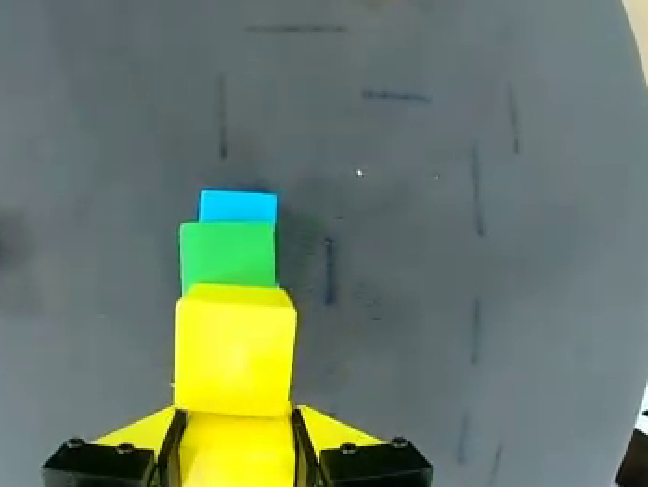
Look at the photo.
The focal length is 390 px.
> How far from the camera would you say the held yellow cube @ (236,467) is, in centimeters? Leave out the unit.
8.3
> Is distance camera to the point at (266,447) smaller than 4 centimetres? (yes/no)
No
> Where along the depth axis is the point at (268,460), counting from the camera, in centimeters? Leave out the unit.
8.4
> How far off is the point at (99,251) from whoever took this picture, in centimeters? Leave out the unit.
16.5
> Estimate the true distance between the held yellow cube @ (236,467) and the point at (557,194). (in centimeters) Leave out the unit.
22.1
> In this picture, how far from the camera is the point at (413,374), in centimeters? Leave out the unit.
19.5
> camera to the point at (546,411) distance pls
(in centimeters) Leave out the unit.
21.4
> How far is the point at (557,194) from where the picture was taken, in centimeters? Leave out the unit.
20.6
